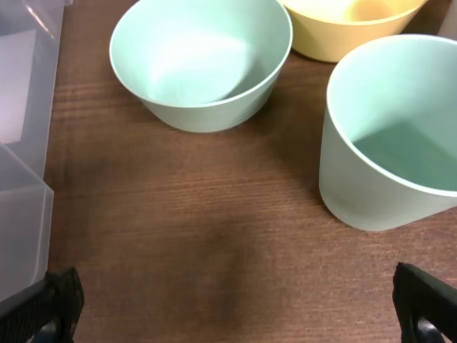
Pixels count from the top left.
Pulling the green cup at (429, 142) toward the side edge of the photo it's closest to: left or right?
right
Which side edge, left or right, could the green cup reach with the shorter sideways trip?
right
